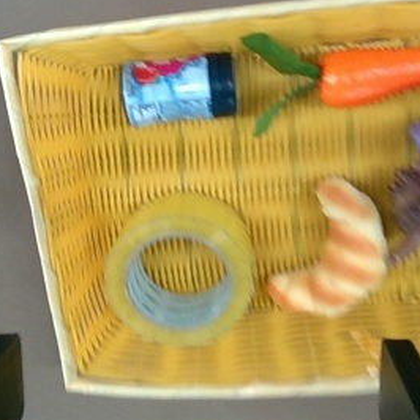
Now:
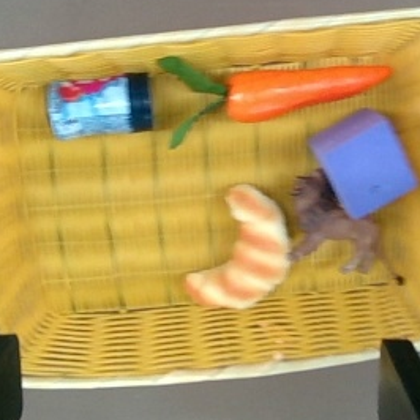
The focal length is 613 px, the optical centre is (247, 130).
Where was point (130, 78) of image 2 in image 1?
[210, 58]
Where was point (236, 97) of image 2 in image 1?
[328, 79]
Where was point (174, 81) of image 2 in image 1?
[260, 61]
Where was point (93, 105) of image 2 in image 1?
[171, 87]
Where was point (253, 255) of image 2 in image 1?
[345, 256]
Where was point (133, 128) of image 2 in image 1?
[214, 114]
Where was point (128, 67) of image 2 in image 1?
[209, 45]
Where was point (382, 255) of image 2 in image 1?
out of view
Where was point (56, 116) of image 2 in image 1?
[130, 100]
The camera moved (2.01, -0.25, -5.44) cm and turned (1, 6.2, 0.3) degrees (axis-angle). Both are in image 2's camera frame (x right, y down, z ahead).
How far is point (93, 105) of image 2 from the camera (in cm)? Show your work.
Same point in image 1: (171, 87)
Lens distortion: small
Corrected for the turn = (171, 87) rotated by (-1, -6.2, -0.3) degrees = (102, 98)
Parallax in x = 102 - 93 = 9 px, too small to triangulate
Depth: about 46.6 cm
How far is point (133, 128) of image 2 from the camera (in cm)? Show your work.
Same point in image 1: (214, 114)
Lens distortion: small
Corrected for the turn = (214, 114) rotated by (-1, -6.2, -0.3) degrees = (147, 125)
Parallax in x = 147 - 133 = 14 px
Pixels from centre = 147 - 247 = -100 px
Depth = (focal length * move right - pixels from centre * move ahead) / parallax = (613 * 2.01 - (-100) * (-5.44)) / 14 = (1232.13 - 544) / 14 = 688.13 / 14 = 49.2 cm
